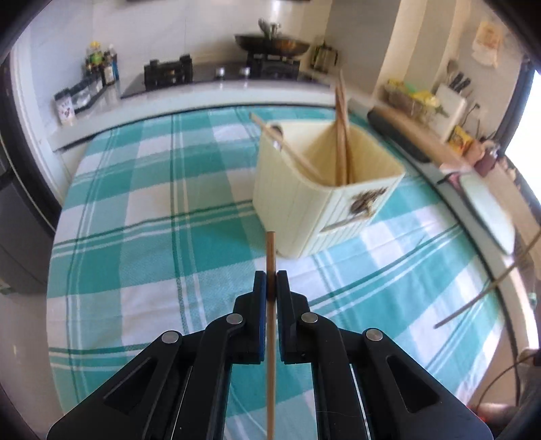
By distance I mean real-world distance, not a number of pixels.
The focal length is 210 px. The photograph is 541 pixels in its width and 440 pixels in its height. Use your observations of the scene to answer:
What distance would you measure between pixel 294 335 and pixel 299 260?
0.207 m

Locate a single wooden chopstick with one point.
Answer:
(271,257)

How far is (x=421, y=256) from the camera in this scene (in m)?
0.308

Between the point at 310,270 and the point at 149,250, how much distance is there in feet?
0.721

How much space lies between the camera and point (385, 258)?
297 millimetres

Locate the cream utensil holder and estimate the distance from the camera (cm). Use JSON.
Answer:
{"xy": [314, 206], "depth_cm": 19.9}

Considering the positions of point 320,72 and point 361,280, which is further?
point 320,72

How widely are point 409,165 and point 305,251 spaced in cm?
48.9

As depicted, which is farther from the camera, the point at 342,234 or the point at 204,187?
the point at 204,187

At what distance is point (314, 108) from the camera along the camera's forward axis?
0.621 metres

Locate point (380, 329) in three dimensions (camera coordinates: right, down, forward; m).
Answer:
(0.150, 0.141, 0.225)

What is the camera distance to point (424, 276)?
0.284m

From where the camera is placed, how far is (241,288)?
24.3cm

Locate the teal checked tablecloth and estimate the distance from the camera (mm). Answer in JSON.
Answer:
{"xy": [142, 210], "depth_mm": 287}

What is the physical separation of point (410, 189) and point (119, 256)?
0.610m

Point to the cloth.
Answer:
(463, 277)

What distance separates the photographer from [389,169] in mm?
244

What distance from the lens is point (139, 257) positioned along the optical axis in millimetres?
241

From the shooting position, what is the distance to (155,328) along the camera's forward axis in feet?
0.631

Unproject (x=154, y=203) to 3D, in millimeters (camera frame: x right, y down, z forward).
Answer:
(-183, -32, 298)

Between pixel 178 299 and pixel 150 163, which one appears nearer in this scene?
pixel 178 299
